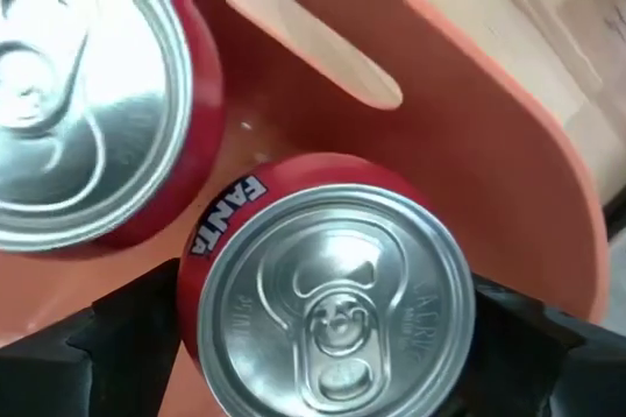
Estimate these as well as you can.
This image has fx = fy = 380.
Input: How far away from the fingertips is the orange bin located at (542, 152)? A rough figure will do.
Output: approximately 64 mm
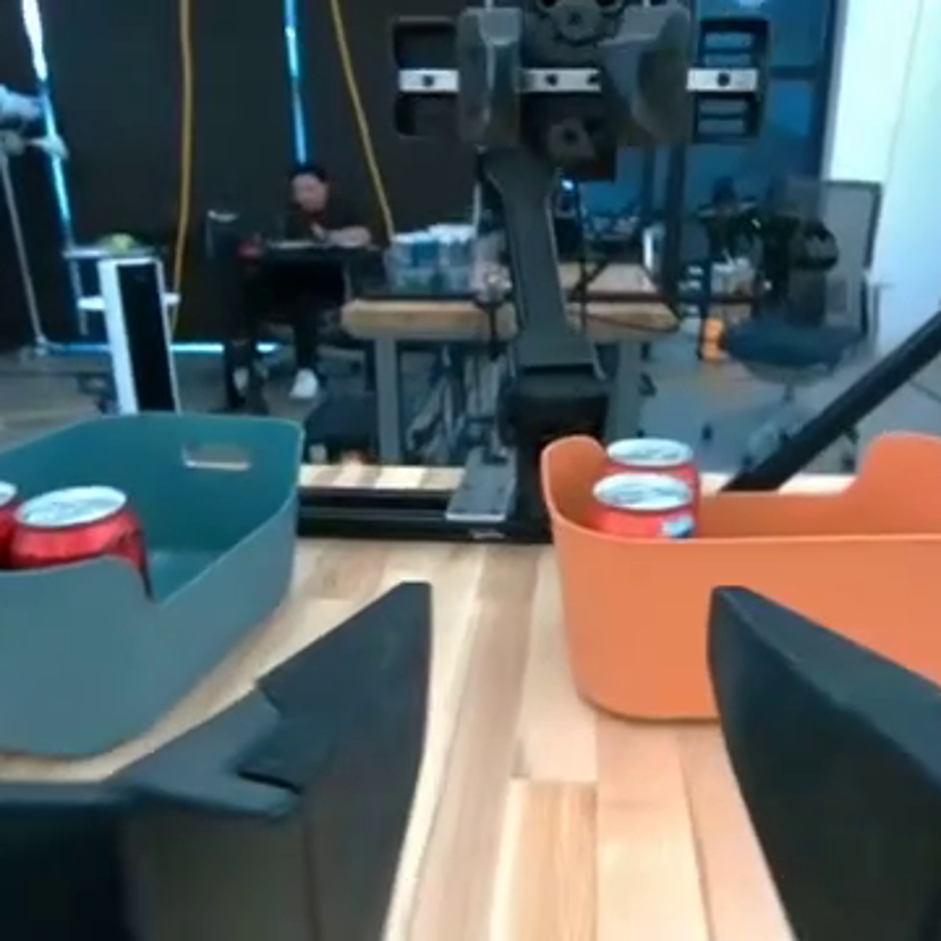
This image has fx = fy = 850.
Input: How far away from the fingertips is the red cans located at (30, 526)? A rough figure will do.
Output: approximately 436 mm
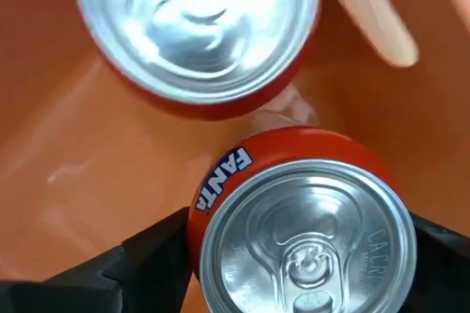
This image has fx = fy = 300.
Input: How far away from the fingertips is the orange-red can located at (304, 244)? A rough figure will do.
Output: approximately 33 mm
